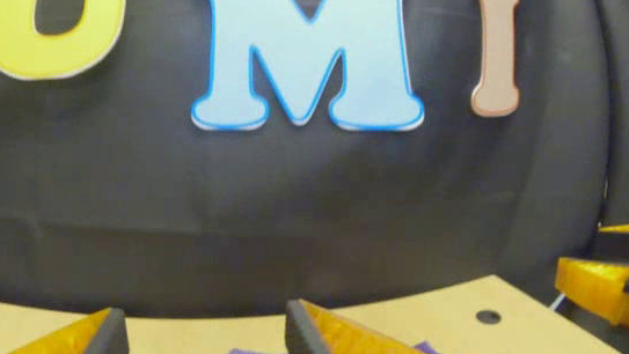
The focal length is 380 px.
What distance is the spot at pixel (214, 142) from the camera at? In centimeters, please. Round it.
60cm.
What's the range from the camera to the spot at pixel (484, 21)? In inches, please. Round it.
27in.
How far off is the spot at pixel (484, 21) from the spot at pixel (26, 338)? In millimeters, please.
1127mm.
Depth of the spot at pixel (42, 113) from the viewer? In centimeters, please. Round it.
51cm.
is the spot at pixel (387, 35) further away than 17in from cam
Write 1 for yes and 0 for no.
1
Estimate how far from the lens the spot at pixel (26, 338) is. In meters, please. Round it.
0.42m.
